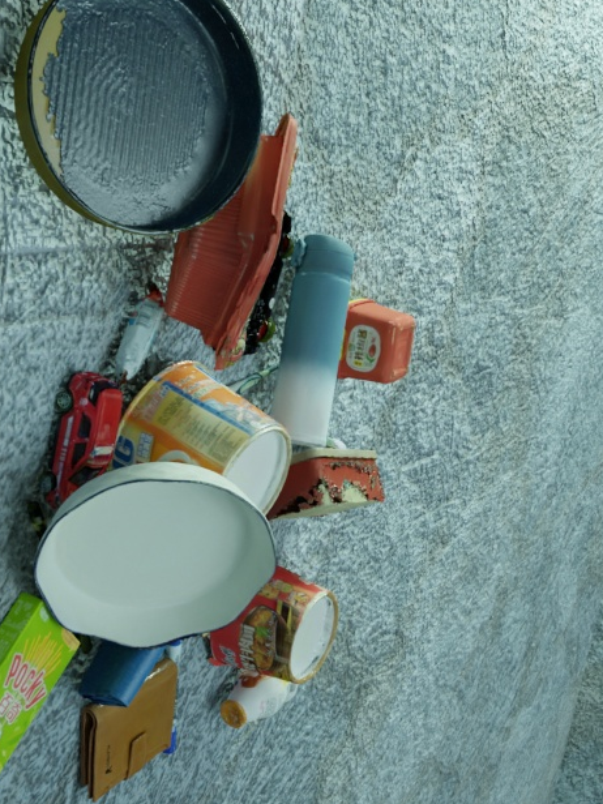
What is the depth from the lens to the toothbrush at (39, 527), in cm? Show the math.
Edge pixels: (35, 500), (81, 651)
Actual size parallel to the image plane ~ 14.0 cm
Size in the image = sqrt((81 - 35)**2 + (651 - 500)**2) = 158 px
Focal length ~ 1200 px
Depth = focal length * actual size / size in the image = 1200 * 14.0 / 158 = 106.3 cm
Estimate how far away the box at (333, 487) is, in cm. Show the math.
Edge pixels: (272, 508), (385, 497)
Actual size parallel to the image plane ~ 12.8 cm
Size in the image = sqrt((385 - 272)**2 + (508 - 497)**2) = 114 px
Depth = focal length * actual size / size in the image = 1200 * 12.8 / 114 = 134.7 cm
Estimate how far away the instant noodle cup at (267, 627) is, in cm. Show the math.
Edge pixels: (297, 574), (245, 674)
Actual size parallel to the image plane ~ 12.5 cm
Size in the image = sqrt((297 - 245)**2 + (674 - 574)**2) = 113 px
Depth = focal length * actual size / size in the image = 1200 * 12.5 / 113 = 132.7 cm
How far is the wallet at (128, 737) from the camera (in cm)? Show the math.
Edge pixels: (171, 658), (92, 799)
Actual size parallel to the image plane ~ 16.5 cm
Size in the image = sqrt((171 - 92)**2 + (799 - 658)**2) = 162 px
Depth = focal length * actual size / size in the image = 1200 * 16.5 / 162 = 122.2 cm
